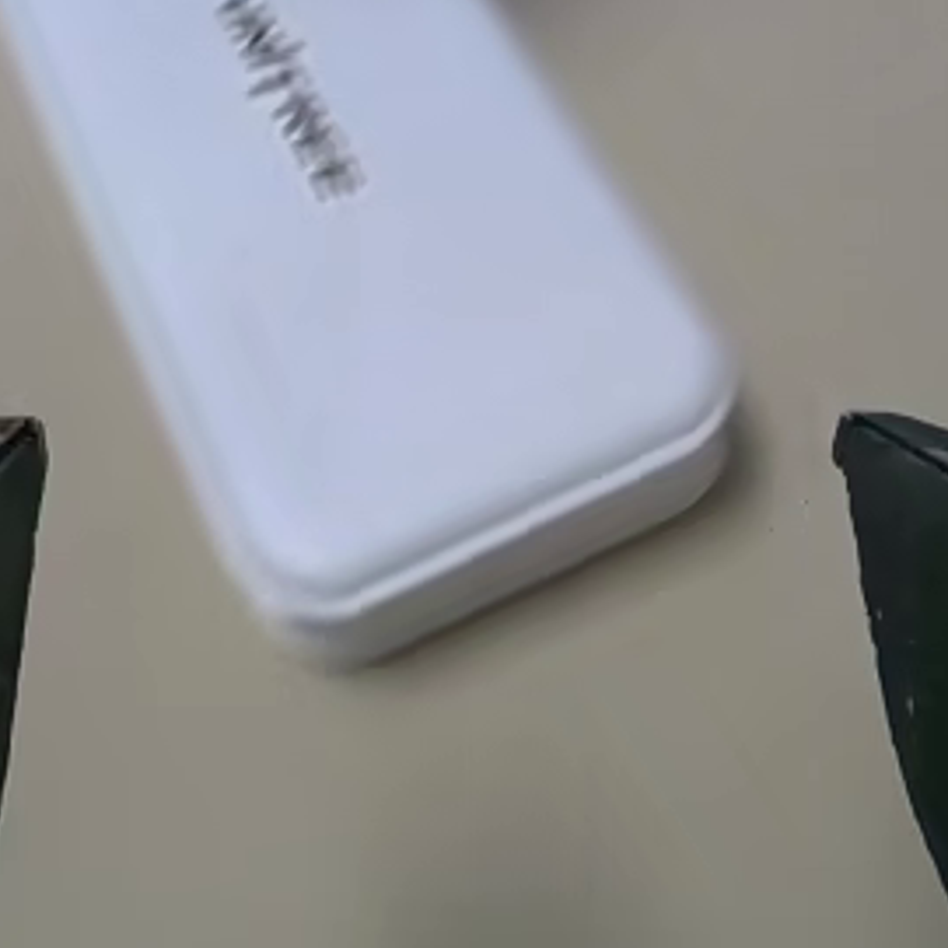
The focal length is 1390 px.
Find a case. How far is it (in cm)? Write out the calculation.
Pixel: (362, 250)
Endpoints: (110, 291), (542, 85)
Size in the image = √((542 − 110)² + (291 − 85)²) = 479 px
Real size ≈ 9.3 cm
Depth = focal length × real size / size in the image = 1390 × 9.3 / 479 = 27.0 cm
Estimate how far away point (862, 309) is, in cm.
24.4
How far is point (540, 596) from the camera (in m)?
0.229
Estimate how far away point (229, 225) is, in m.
0.266
